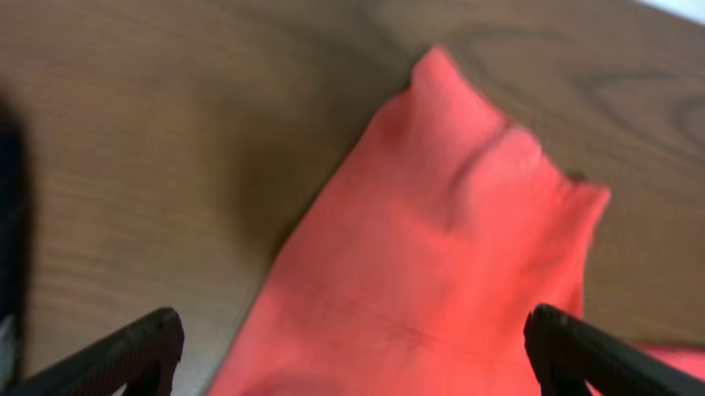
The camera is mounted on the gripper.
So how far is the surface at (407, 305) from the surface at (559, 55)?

23.9 cm

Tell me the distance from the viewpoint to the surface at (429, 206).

24.5 cm

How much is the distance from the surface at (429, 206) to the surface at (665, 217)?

20.3 cm

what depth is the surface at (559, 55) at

29.2 cm

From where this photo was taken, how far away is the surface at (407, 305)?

23.0 cm

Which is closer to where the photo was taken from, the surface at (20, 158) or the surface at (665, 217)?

the surface at (20, 158)

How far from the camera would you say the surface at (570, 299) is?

25.3 cm

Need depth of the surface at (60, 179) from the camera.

20.5 cm

